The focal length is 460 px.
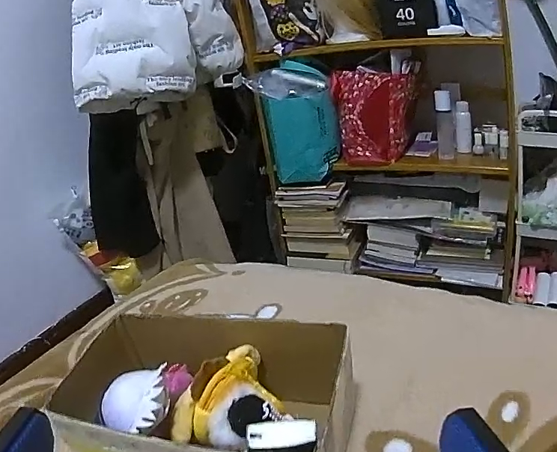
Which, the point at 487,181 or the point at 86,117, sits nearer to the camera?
the point at 487,181

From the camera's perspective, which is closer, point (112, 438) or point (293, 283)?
point (112, 438)

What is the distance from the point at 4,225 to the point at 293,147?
881 millimetres

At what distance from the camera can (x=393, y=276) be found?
1298 millimetres

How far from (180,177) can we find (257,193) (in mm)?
249

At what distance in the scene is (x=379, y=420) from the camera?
422mm

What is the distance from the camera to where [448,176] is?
1.20 m

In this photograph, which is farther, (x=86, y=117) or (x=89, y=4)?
(x=86, y=117)

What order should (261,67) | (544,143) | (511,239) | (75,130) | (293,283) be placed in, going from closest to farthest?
(293,283), (544,143), (511,239), (261,67), (75,130)

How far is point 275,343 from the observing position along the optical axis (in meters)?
0.42

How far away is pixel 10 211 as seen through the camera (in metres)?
1.23

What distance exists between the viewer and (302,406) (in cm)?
44.3

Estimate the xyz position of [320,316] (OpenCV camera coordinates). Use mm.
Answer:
(57, 122, 613)

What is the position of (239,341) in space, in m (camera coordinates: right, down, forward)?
(-0.037, 0.110, 0.431)

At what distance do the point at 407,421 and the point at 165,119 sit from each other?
1072 millimetres

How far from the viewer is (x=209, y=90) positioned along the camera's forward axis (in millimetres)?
1346

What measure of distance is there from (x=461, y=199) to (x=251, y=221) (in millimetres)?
639

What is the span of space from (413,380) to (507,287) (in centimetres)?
84.9

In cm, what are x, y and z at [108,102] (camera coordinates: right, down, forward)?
(-39.5, -30.0, 101.8)

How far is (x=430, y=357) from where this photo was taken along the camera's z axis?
0.50m

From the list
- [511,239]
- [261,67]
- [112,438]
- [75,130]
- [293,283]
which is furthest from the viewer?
[75,130]

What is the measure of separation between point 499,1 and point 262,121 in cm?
70.9

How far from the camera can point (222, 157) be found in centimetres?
141.2
